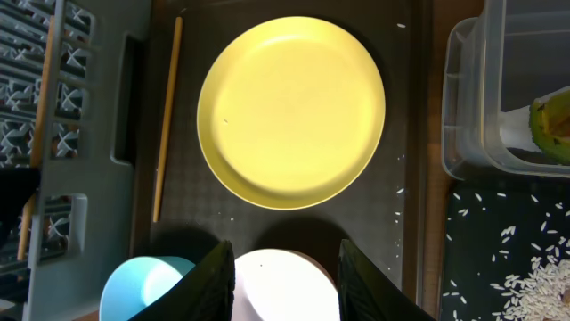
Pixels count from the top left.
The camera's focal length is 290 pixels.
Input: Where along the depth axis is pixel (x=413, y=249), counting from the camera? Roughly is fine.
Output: About 25 cm.
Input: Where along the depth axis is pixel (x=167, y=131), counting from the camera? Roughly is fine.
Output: About 33 cm.
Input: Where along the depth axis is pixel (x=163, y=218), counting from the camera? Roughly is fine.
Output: About 33 cm.
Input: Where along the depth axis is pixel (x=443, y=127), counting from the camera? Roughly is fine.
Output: About 25 cm.
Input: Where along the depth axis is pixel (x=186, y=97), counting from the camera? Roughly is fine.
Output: About 33 cm.
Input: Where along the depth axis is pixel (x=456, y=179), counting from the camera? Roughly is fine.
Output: About 24 cm.
